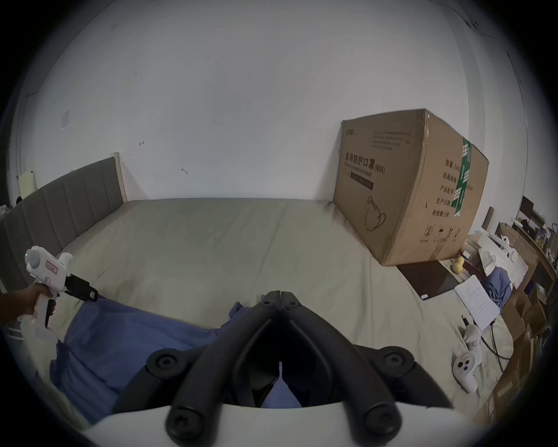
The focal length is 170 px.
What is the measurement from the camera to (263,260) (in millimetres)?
475

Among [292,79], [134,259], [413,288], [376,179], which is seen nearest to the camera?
[413,288]

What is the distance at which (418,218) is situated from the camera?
38.0 centimetres

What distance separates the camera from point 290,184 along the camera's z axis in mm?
961

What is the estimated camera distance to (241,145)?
83.9cm

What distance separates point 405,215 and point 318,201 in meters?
0.61

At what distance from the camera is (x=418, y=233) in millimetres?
405

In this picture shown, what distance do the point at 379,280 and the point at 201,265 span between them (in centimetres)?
51.4

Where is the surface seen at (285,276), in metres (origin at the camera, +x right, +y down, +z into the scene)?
(0.017, 0.138, 0.423)

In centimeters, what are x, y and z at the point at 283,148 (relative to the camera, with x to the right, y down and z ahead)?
(2.6, -41.8, 86.0)

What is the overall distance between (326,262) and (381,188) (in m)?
0.32

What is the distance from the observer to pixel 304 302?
0.35 metres

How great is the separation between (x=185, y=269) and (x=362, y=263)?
1.744 ft

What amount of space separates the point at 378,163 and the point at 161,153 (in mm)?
1165

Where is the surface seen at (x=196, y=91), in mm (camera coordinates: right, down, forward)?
(-464, -749, 660)

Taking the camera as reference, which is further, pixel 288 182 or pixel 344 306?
pixel 288 182

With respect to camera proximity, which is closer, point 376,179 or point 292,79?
point 376,179

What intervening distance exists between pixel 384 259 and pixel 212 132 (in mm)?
1007

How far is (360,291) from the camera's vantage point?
375 millimetres

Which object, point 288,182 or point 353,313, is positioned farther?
point 288,182

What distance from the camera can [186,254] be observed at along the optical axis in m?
0.47

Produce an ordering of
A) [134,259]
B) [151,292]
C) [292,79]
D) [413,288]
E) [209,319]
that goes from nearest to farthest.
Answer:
[209,319] < [151,292] < [413,288] < [134,259] < [292,79]

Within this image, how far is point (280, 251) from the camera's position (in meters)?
0.52
